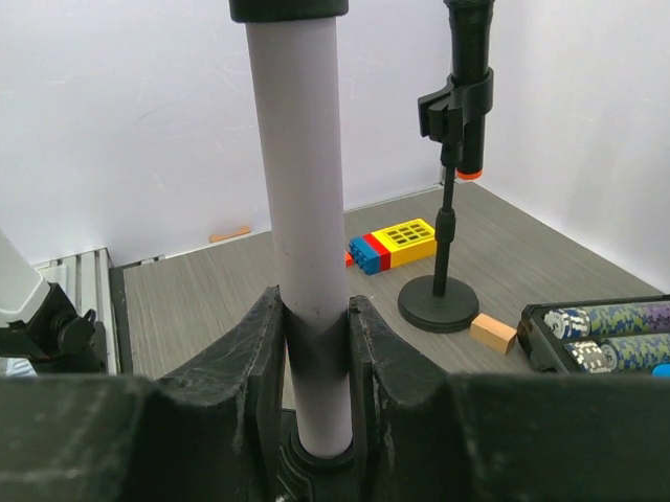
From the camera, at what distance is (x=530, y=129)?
2.646 ft

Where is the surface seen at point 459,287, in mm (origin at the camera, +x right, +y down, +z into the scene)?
(174, 51, 640)

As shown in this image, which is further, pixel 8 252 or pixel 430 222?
pixel 430 222

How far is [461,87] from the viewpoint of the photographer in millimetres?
469

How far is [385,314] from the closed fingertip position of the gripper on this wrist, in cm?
48.7

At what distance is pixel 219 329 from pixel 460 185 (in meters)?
0.59

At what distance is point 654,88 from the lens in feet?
2.00

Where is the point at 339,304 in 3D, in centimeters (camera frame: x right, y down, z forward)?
(0.1, 1.5, 12.9)

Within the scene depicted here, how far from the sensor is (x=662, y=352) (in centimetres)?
46.1

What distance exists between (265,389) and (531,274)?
67.4cm

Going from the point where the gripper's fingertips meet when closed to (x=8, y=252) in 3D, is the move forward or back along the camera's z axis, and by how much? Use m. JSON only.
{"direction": "forward", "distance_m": 0.251}

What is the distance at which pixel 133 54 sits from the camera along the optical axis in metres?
0.66

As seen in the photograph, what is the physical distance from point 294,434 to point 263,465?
7.0cm

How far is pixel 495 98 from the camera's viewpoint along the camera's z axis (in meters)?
0.86

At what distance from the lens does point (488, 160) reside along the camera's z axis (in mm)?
921

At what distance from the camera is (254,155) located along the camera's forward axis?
82.5 centimetres

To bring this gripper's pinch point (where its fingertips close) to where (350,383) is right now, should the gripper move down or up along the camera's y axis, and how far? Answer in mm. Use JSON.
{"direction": "down", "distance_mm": 24}

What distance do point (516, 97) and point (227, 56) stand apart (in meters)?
0.51

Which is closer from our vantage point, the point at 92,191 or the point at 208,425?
the point at 208,425

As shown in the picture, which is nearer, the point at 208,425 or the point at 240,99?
the point at 208,425

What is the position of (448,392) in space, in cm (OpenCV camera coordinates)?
(1.0, 1.2, 4.0)

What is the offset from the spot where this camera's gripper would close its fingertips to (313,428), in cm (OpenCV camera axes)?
(-0.1, 4.2, 0.1)

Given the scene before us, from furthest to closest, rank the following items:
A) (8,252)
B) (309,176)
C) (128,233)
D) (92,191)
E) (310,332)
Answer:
(128,233) > (92,191) > (8,252) > (310,332) > (309,176)

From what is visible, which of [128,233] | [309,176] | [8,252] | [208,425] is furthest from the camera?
[128,233]

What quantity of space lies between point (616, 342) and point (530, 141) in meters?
0.45

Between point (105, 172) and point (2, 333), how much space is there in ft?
1.25

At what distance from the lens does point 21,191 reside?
0.69 m
